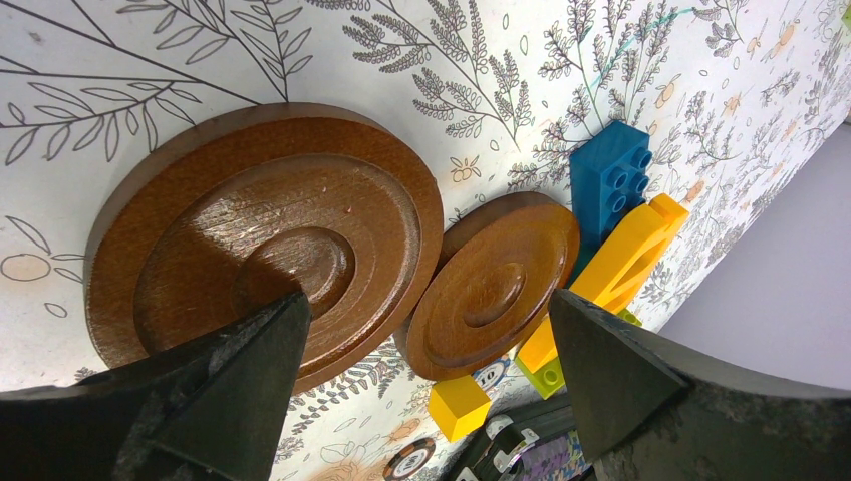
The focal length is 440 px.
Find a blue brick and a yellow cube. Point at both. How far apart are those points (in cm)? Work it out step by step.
Blue brick: at (610, 160), depth ≈ 19.2 cm
Yellow cube: at (459, 401), depth ≈ 24.5 cm
Offset across the image ≈ 14.1 cm
Depth offset = 24.5 - 19.2 = 5.3 cm
Total distance = √(offset across the image² + depth offset²) = √(14.1² + 5.3²) = 15.1 cm
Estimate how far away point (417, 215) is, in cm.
15.0
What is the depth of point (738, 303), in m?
0.485
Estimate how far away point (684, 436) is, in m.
0.071
